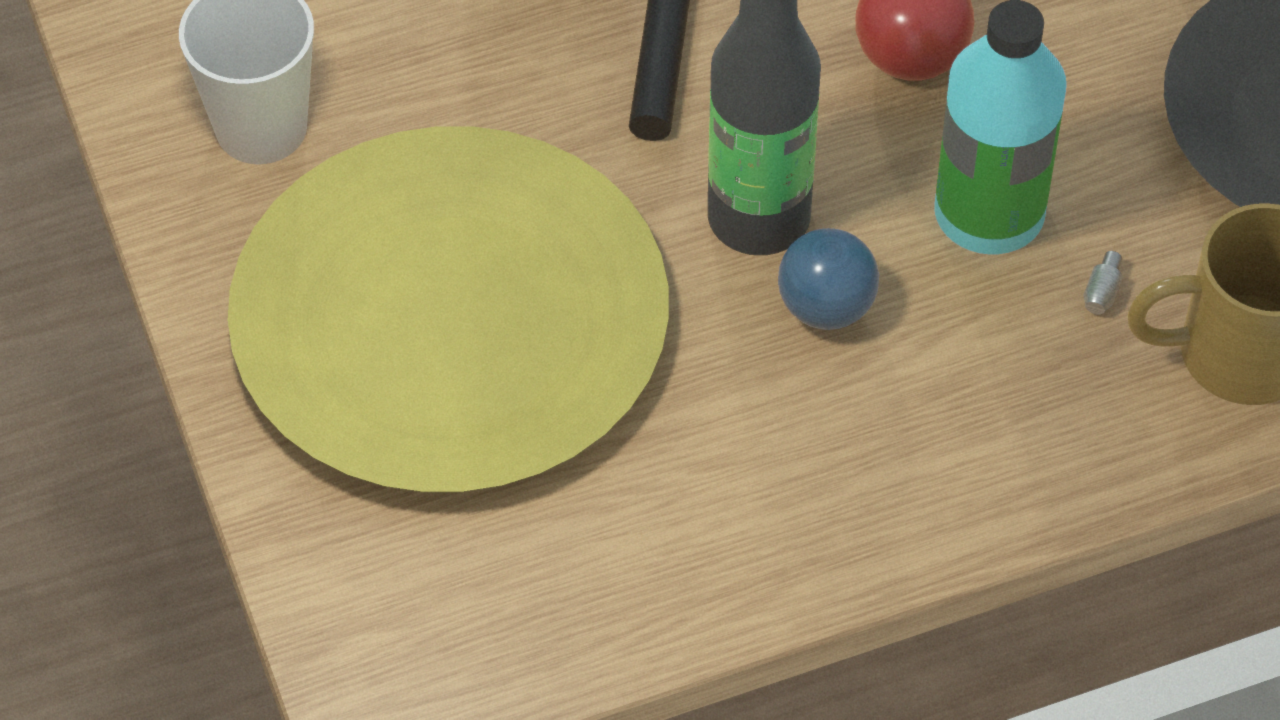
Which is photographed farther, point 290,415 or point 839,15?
point 839,15

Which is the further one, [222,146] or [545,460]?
[222,146]

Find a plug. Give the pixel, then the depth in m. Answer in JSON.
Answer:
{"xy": [1103, 283], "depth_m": 1.965}

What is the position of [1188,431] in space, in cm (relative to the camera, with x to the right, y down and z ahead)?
(30.4, 4.0, 193.2)

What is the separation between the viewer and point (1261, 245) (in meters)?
1.935

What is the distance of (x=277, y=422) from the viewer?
6.269 feet

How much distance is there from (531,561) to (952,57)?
0.401 meters

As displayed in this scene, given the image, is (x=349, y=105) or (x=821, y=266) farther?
(x=349, y=105)

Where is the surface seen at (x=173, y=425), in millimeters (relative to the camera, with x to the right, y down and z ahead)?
(-369, 52, 2755)

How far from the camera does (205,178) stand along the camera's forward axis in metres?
2.028

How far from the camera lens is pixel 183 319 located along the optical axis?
1.974m

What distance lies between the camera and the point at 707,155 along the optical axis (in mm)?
2036

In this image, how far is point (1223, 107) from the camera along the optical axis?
2047 millimetres

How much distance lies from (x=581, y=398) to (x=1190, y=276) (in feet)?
1.116

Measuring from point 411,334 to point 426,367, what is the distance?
0.024 meters

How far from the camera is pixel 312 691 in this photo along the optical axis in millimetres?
1844

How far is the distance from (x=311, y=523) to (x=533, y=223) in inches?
8.99

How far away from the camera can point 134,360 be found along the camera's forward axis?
9.150ft

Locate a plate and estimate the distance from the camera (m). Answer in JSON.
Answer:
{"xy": [448, 309], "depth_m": 1.972}
